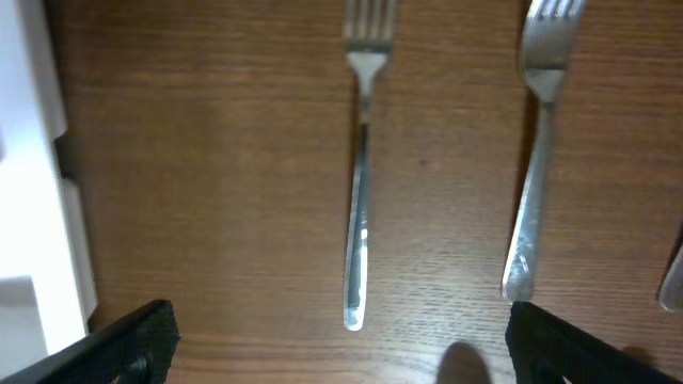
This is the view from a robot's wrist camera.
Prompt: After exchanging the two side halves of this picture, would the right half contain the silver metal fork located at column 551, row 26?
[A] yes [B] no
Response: B

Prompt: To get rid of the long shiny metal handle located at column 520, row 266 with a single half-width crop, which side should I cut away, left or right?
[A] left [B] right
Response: B

